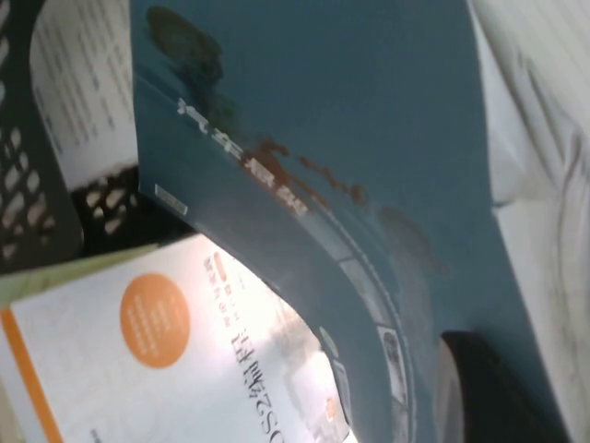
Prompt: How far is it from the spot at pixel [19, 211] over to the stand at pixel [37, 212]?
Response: Close to 1.0 centimetres.

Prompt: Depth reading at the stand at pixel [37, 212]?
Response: Somewhere near 32.9 centimetres.

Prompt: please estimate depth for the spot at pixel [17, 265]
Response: It's about 32.9 centimetres away.

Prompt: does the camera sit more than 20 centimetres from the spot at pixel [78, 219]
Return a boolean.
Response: True

